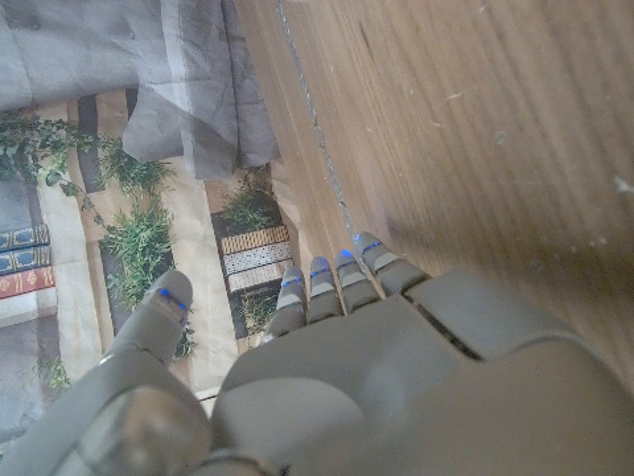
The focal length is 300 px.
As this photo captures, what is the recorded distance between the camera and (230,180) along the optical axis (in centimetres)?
52.2

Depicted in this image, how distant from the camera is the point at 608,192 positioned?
8.2cm

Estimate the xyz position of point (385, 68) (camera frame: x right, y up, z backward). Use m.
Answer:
(0.037, 0.085, -0.164)

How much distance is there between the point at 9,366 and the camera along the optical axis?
42.6cm

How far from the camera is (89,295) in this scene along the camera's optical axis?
464 millimetres

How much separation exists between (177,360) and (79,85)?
489mm

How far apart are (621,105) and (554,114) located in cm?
1.6

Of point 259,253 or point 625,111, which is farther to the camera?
point 259,253

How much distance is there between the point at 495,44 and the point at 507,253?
69 millimetres

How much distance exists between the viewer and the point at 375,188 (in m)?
0.22

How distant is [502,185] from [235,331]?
465 millimetres

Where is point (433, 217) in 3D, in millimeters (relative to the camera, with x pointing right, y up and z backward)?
(62, 10, -159)

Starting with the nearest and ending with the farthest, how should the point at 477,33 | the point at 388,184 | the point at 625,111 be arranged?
the point at 625,111
the point at 477,33
the point at 388,184

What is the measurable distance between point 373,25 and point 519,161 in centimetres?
10.9

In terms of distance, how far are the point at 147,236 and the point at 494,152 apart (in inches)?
20.17

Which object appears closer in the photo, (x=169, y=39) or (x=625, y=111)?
(x=625, y=111)

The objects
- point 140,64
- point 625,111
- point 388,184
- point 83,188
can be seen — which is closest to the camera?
point 625,111

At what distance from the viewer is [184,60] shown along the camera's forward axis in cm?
56.2

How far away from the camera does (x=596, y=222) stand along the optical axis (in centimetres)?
8.6

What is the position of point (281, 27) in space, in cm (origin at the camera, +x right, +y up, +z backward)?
(-3.8, 20.9, -32.4)

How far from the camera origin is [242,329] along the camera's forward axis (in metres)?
0.50

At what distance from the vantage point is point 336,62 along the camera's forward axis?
220 millimetres
